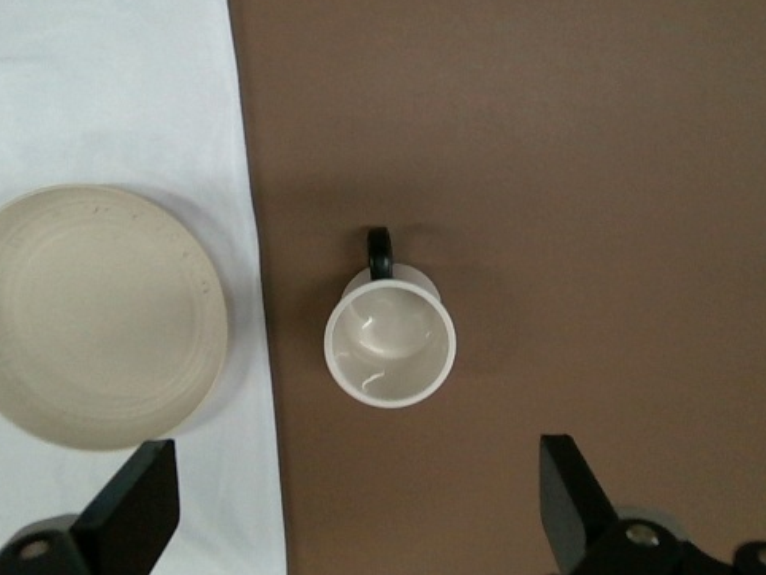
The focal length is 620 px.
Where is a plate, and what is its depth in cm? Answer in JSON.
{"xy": [89, 304], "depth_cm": 51.6}
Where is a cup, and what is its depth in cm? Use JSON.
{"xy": [390, 332], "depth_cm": 52.6}
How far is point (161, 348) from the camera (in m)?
0.521
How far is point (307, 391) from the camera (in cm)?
53.6
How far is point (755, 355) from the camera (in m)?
0.529
